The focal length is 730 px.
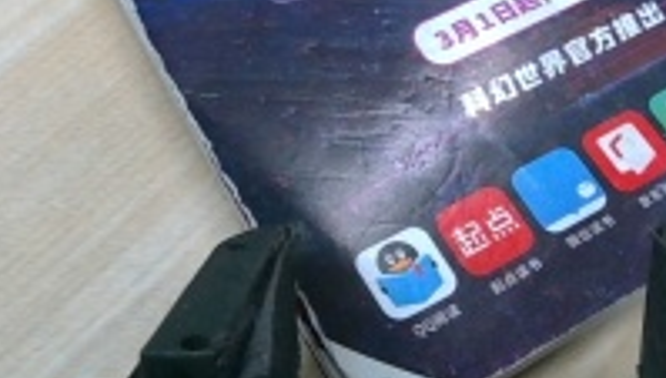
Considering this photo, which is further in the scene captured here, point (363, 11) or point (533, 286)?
point (363, 11)

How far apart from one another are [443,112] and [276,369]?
4.9 centimetres

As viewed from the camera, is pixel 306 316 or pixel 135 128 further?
pixel 135 128

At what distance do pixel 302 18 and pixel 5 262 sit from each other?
0.064 meters

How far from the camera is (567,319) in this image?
96 millimetres

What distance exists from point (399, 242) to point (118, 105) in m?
0.064

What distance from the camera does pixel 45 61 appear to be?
142 millimetres

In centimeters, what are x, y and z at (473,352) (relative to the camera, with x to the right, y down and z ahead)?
(1.9, 2.2, 9.5)

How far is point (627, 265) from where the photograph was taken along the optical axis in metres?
0.099

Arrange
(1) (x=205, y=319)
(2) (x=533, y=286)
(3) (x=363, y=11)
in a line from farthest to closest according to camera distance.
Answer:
1. (3) (x=363, y=11)
2. (2) (x=533, y=286)
3. (1) (x=205, y=319)

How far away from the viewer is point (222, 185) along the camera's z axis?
0.121 meters

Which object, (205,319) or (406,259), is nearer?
(205,319)

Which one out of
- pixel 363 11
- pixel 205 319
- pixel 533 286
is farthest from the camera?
pixel 363 11

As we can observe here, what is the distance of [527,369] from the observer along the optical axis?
0.345 feet

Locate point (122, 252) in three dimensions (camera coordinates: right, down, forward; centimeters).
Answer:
(-3.5, 1.1, 12.5)

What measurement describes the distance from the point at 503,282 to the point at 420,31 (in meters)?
0.046

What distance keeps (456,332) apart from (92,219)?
6.7 centimetres

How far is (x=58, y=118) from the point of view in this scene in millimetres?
137

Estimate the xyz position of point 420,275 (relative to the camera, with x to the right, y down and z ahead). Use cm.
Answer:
(1.2, 1.2, 9.9)

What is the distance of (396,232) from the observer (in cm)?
10.2

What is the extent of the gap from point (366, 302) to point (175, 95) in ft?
0.183

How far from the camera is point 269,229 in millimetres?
95

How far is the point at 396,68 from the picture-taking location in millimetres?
118
